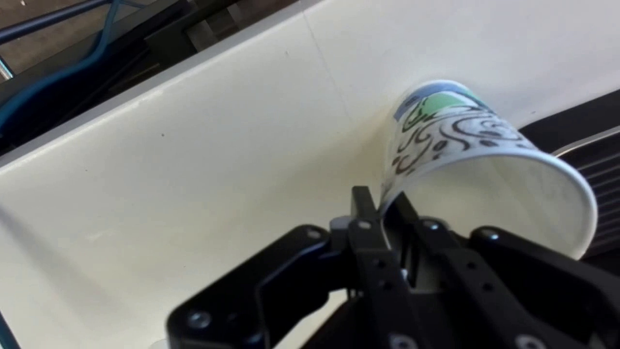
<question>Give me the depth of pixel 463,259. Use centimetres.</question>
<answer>10.0 cm</answer>
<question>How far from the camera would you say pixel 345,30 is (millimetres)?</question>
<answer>214 mm</answer>
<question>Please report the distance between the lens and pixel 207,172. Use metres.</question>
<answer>0.265 m</answer>
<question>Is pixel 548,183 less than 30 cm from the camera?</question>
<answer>Yes</answer>
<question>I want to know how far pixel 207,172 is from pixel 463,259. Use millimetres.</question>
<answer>206 mm</answer>
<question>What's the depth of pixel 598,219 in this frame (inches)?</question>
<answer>10.6 in</answer>
